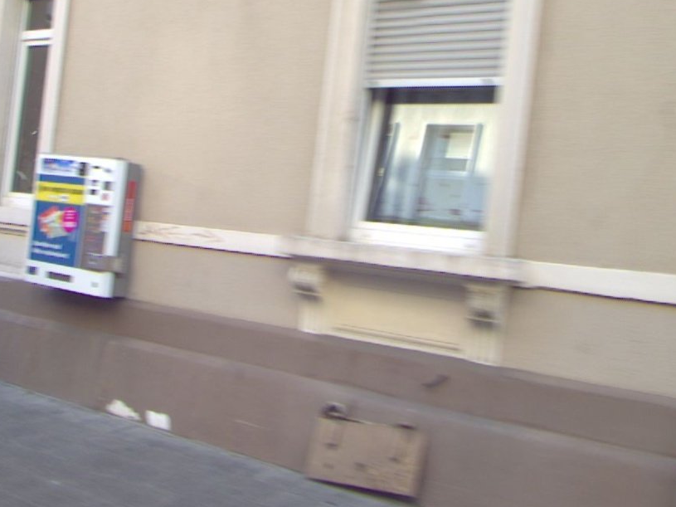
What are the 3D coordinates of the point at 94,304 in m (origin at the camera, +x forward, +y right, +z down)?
(6.46, -1.97, 0.39)

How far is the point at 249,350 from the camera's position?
18.5 feet

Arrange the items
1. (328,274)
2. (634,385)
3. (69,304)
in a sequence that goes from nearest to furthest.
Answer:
(634,385), (328,274), (69,304)

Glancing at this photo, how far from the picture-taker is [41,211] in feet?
21.3

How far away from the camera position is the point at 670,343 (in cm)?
442

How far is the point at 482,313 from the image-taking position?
15.7ft

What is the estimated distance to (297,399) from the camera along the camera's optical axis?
5.30 meters

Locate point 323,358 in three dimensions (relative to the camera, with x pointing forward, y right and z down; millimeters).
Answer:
(5356, -107, 663)

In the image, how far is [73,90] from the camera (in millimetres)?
6807

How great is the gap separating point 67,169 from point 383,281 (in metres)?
2.76

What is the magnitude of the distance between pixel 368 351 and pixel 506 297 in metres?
0.95

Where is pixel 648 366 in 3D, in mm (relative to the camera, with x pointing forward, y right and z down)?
(4439, 1623, 576)

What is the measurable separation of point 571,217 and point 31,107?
544cm

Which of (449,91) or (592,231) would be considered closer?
(592,231)

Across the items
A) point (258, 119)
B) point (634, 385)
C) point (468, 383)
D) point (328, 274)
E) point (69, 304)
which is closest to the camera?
point (634, 385)

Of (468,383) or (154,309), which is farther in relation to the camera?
(154,309)

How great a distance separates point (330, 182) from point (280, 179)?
41cm

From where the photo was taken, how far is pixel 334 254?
5181 millimetres

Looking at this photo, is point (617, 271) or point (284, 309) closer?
point (617, 271)

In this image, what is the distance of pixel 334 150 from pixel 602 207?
178cm

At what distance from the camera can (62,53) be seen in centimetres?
687

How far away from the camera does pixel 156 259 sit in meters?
6.21

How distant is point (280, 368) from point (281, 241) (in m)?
0.83
